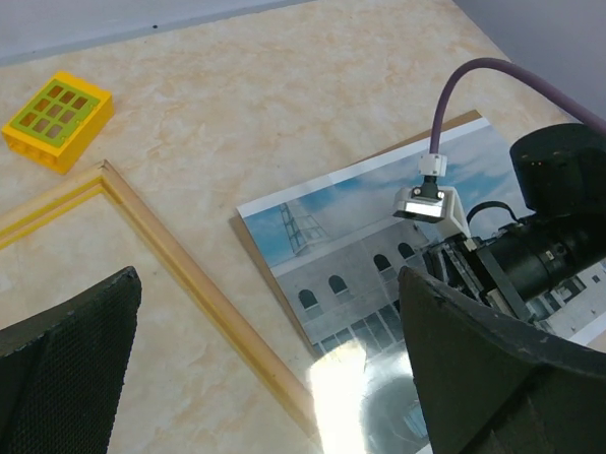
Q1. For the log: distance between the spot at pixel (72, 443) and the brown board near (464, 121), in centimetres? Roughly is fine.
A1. 63 cm

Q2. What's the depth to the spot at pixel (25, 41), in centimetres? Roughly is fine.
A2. 49 cm

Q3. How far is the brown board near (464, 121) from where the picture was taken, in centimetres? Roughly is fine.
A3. 63 cm

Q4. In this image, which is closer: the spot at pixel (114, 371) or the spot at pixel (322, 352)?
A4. the spot at pixel (114, 371)

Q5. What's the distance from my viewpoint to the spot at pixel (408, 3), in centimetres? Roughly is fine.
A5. 73 cm

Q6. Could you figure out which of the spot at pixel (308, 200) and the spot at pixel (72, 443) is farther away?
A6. the spot at pixel (308, 200)

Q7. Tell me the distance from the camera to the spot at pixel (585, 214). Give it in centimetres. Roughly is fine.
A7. 35 cm

